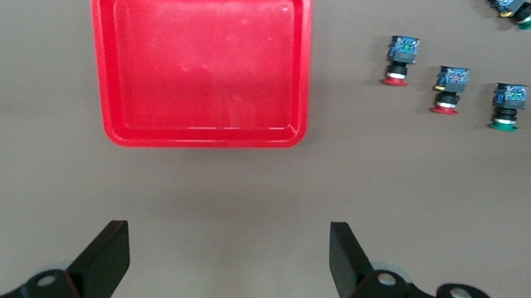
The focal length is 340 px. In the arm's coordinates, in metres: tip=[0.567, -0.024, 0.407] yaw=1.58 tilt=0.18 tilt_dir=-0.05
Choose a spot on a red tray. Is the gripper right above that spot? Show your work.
Red tray: pixel (202, 61)
Where the gripper would land: (247, 72)
Error right in the image ≈ -0.073 m
Error up in the image ≈ 0.020 m
Image right, in the arm's axes = (cos(yaw), sin(yaw)) = (cos(1.58), sin(1.58)) = (-0.009, 1.000)
Image up, in the arm's axes = (-sin(yaw), cos(yaw)) = (-1.000, -0.009)
Move = error right · image right + error up · image up = -0.073 · (-0.009, 1.000) + 0.020 · (-1.000, -0.009) = (-0.019, -0.073) m
Target = tip + move = (0.567, -0.024) + (-0.019, -0.073) = (0.548, -0.097) m
Distance to move = √((-0.019)² + (-0.073)²) = 0.075 m
Lined up (within 0.02 m)? 0.075 ≥ 0.02, so no
